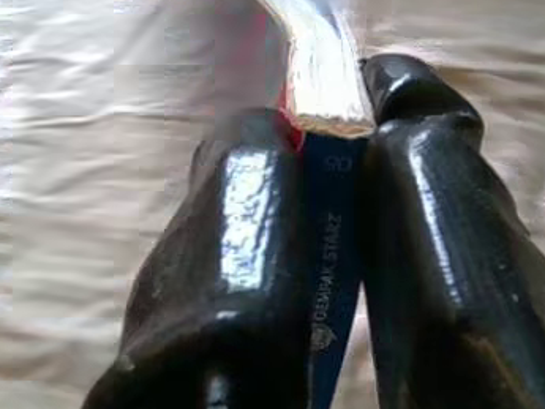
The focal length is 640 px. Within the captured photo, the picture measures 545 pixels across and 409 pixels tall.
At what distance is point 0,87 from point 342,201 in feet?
2.235

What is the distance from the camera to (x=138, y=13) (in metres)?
0.715

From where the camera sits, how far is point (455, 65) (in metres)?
0.560

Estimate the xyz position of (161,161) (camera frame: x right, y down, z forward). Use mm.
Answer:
(-99, -38, 568)

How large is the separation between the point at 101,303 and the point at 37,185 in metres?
0.156

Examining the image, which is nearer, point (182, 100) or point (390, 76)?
point (390, 76)

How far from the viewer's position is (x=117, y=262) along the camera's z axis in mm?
507

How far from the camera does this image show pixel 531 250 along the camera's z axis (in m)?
0.069

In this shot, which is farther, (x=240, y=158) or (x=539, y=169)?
(x=539, y=169)

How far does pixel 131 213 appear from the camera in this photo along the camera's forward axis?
1.760 feet

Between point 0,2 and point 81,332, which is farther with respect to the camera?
point 0,2

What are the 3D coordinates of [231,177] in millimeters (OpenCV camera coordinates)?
(-4, -3, 68)

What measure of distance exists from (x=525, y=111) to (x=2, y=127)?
498 mm

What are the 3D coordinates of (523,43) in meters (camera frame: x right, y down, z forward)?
(0.230, -0.148, 0.558)

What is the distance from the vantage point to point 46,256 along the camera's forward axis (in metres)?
0.525

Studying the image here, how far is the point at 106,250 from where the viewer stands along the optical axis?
1.698 feet

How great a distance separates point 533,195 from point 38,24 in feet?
1.900

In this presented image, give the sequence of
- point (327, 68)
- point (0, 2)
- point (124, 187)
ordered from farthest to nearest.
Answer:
point (0, 2) → point (124, 187) → point (327, 68)

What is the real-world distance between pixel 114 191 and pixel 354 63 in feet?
1.599

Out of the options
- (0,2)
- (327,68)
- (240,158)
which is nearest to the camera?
(240,158)

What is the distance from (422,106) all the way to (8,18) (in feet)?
2.561

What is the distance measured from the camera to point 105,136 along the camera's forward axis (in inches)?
23.72

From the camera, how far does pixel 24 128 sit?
633 millimetres
